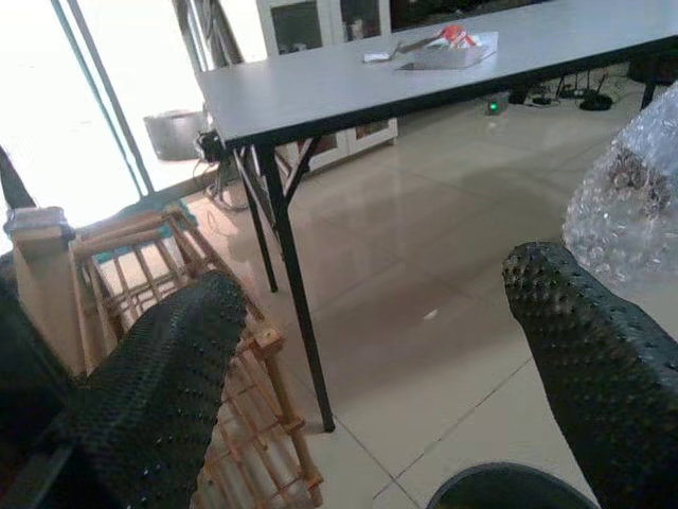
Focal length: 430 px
Camera-to-pixel (210, 369) range? Use a full sentence.
The z-distance from the camera to pixel (210, 369) is 8.0 cm.
Given pixel (551, 290) and pixel (131, 370), return the one farther from the camera. Use a full sentence.
Between pixel (551, 290) and pixel (131, 370), the object deeper in the scene is pixel (551, 290).
Depth reading at pixel (49, 345)? Use a full sentence.
The camera sees pixel (49, 345) at a depth of 48.0 cm.
What distance is pixel (101, 356) from the camera at? Use a full sentence.
The distance between the lens and pixel (101, 356) is 61.1 cm.
Camera-to-pixel (620, 398) range? Use a full sentence.
In this image, the depth of pixel (620, 398) is roughly 6.3 cm.
Say how far pixel (620, 398) is from pixel (131, 370). Use a full sentence.
Measured point to point, pixel (620, 398) and pixel (131, 370) are 7.1 cm apart.
